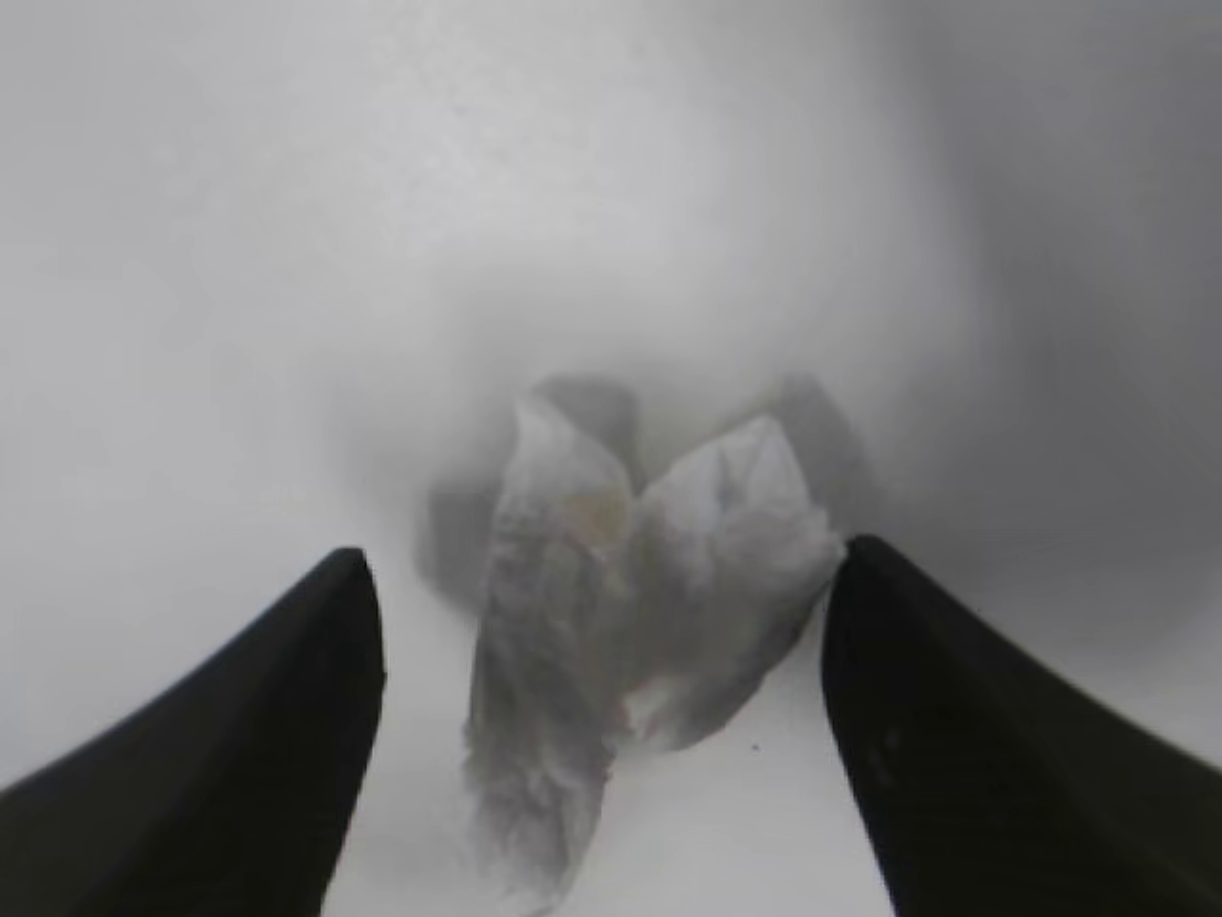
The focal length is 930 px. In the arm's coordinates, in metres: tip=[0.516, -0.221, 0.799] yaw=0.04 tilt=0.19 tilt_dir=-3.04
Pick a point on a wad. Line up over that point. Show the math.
Wad: pixel (629, 612)
Where the gripper would land: (606, 620)
Error right in the image ≈ 0.003 m
Error up in the image ≈ 0.001 m
Image right, in the arm's axes = (cos(yaw), sin(yaw)) = (cos(0.04), sin(0.04)) = (0.999, 0.040)
Image up, in the arm's axes = (-sin(yaw), cos(yaw)) = (-0.040, 0.999)
Move = error right × image right + error up × image up = 0.003 × (0.999, 0.040) + 0.001 × (-0.040, 0.999) = (0.003, 0.001) m
Target = tip + move = (0.516, -0.221) + (0.003, 0.001) = (0.519, -0.220) m
Distance to move = √(0.003² + 0.001²) = 0.003 m
Already lined up (within 0.02 m)? 0.003 < 0.02, so yes
